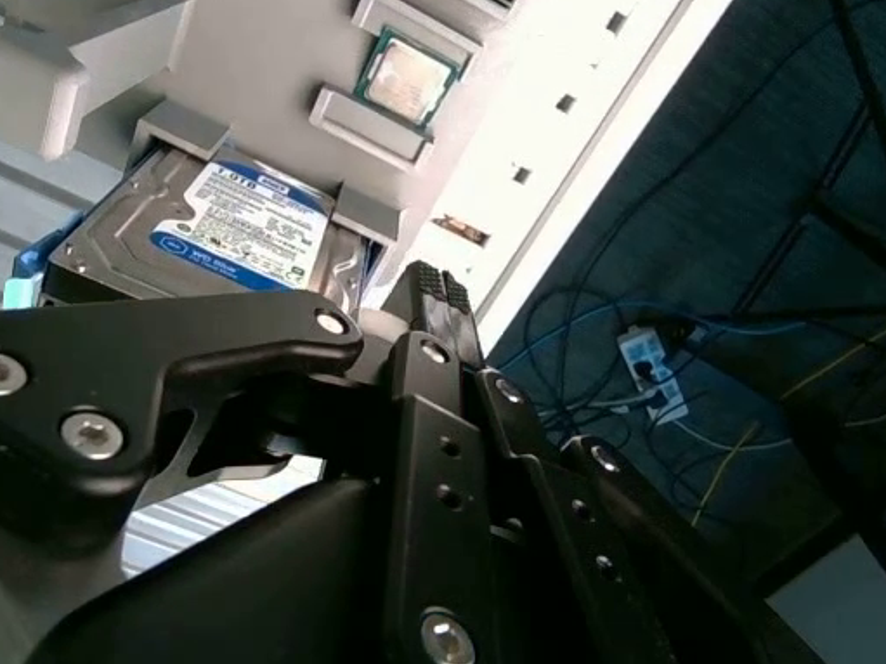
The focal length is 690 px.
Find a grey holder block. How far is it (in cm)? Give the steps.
Location: (397, 144)
Edges: (316, 102), (426, 159)
Size in the image = sqrt((426 - 316)^2 + (159 - 102)^2) = 124 px
True size: about 5.7 cm
Distance = focal length * true size / size in the image = 690 * 5.7 / 124 = 31.7 cm
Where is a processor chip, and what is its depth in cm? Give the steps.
Location: (404, 80)
Edges: (370, 62), (442, 98)
Size in the image = sqrt((442 - 370)^2 + (98 - 62)^2) = 80 px
True size: about 3.6 cm
Distance = focal length * true size / size in the image = 690 * 3.6 / 80 = 31.1 cm
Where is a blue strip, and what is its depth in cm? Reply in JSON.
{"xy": [167, 241], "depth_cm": 24.7}
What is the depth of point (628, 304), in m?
1.31
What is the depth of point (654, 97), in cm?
32.5
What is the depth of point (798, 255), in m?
1.23
